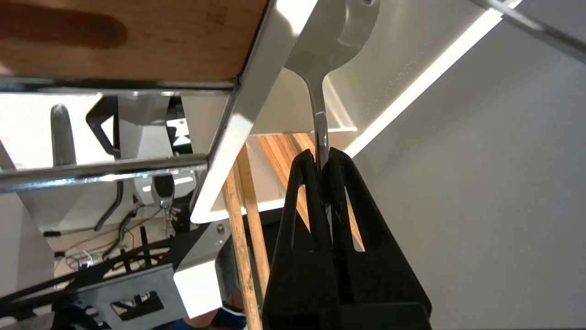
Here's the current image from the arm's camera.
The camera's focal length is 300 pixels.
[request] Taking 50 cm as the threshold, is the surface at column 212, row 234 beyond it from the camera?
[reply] No.
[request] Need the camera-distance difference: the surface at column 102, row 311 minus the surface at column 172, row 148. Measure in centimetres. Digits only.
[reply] -32.4
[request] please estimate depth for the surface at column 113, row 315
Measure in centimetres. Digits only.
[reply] 37.5
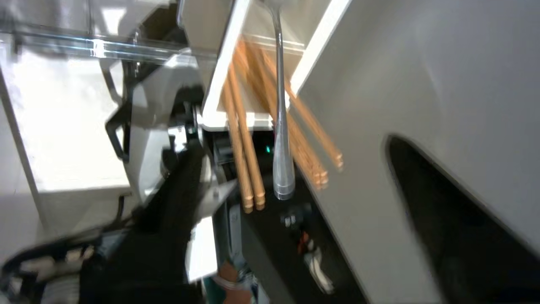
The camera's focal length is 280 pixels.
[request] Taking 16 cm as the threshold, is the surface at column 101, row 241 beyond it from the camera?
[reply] Yes.
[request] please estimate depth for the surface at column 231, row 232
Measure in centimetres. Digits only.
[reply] 44.9
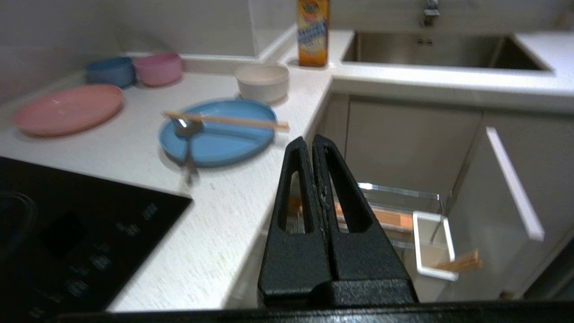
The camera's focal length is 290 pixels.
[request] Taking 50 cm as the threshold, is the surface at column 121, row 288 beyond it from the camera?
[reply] No.
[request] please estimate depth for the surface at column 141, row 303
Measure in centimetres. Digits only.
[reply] 29.1
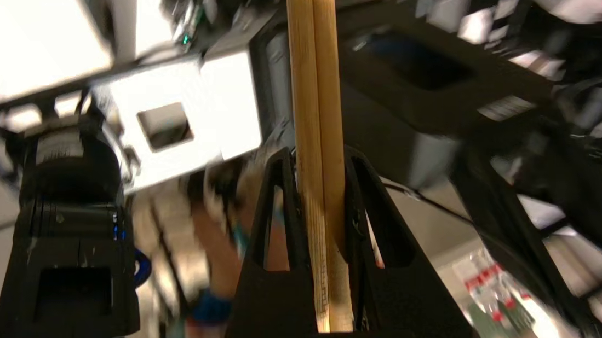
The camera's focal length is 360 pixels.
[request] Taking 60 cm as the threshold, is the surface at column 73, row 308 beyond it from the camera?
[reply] No.
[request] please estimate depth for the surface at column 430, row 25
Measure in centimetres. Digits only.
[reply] 37.8
